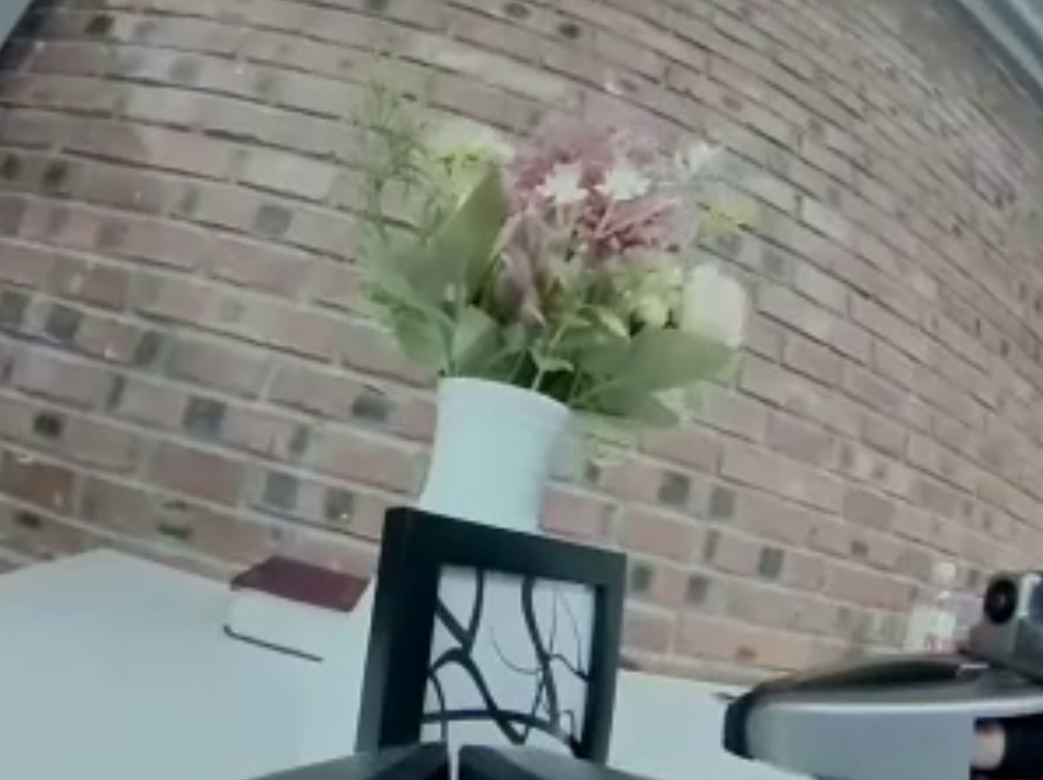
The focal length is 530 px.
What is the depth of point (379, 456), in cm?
57.4
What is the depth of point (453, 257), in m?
0.187
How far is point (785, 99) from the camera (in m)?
0.684
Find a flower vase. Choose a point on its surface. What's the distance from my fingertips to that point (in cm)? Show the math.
Where the fingertips would meet: pixel (501, 708), depth ≈ 11.0 cm
Flower vase: pixel (498, 456), depth ≈ 20.0 cm
Ahead = object depth - fingertip depth = 20.0 - 11.0 = 9.0 cm
Right of the fingertips ≈ 0.5 cm
Down from the fingertips ≈ -5.7 cm
Total distance = √(ahead² + right² + down²) = √(9.0² + 0.5² + (-5.7)²) = 10.7 cm
